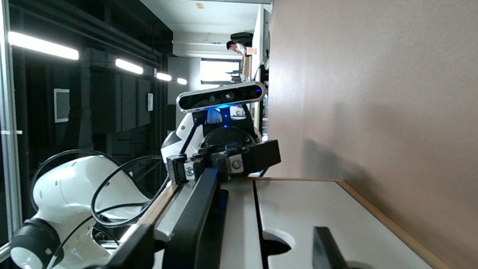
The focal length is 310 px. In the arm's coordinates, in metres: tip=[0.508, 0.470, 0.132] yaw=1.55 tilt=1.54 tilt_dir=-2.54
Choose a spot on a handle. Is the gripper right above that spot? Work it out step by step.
Handle: pixel (197, 225)
Where the gripper would land: (472, 237)
Offset right in the picture ≈ 0.018 m, ignoring height (the point only appears left of the landing spot because of the viewpoint)
Offset up in the picture ≈ -0.006 m, ignoring height (the point only appears above the landing spot because of the viewpoint)
Picture right, in the arm's axes = (cos(yaw), sin(yaw)) = (cos(1.55), sin(1.55)) = (0.021, 1.000)
Picture up, in the arm's axes = (-sin(yaw), cos(yaw)) = (-1.000, 0.021)
Move = offset right × picture right + offset up × picture up = 0.018 × (0.021, 1.000) + (-0.006) × (-1.000, 0.021) = (0.006, 0.018) m
Target = tip + move = (0.508, 0.470) + (0.006, 0.018) = (0.514, 0.488) m
Length of the move = √(0.006² + 0.018²) = 0.019 m
Lined up (within 0.02 m)? 0.019 < 0.02, so yes
